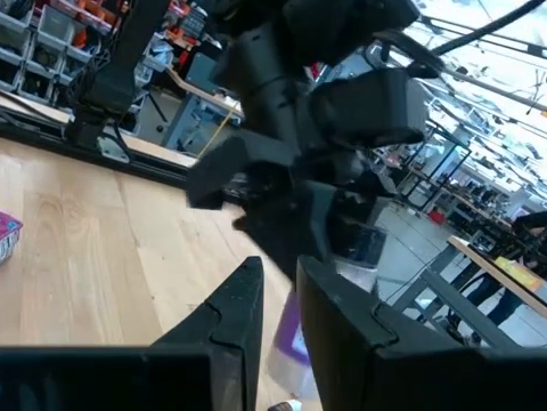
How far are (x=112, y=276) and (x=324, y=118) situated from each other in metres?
0.318

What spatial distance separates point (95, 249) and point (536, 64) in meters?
5.229

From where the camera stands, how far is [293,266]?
21.3cm

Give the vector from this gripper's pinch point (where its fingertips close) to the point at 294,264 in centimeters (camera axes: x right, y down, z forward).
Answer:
(1.0, 1.4, 10.3)

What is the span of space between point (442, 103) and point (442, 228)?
5.517ft

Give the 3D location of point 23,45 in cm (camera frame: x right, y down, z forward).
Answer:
(-124.7, -79.9, 172.5)

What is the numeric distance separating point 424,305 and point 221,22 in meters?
2.981

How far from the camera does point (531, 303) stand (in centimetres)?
207.2

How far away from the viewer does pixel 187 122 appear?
9.038 feet

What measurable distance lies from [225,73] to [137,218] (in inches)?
13.43

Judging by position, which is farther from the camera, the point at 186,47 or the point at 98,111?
the point at 186,47

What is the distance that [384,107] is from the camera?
217 mm

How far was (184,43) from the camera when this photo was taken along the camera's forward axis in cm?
217.8

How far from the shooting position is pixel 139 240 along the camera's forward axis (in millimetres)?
507

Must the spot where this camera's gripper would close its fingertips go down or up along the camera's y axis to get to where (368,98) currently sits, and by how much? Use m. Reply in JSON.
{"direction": "up", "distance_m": 0.082}

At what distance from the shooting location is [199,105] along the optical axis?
2693mm

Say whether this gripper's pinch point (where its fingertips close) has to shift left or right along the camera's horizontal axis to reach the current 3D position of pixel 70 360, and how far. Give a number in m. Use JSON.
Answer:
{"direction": "left", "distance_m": 0.020}

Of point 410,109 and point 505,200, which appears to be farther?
point 505,200

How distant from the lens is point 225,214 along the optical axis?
748 millimetres

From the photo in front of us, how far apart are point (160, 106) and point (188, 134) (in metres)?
0.490

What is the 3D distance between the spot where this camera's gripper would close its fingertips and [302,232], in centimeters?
9.8

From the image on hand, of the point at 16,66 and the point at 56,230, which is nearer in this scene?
the point at 56,230

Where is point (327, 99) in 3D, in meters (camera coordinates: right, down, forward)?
(0.033, -0.066, 0.237)

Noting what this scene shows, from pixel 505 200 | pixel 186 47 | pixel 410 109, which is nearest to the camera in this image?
pixel 410 109

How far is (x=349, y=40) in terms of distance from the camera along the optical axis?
0.238m

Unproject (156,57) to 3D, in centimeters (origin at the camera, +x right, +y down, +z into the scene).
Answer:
(-67.5, -84.9, 207.0)

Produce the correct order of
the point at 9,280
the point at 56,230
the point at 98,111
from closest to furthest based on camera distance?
1. the point at 9,280
2. the point at 56,230
3. the point at 98,111
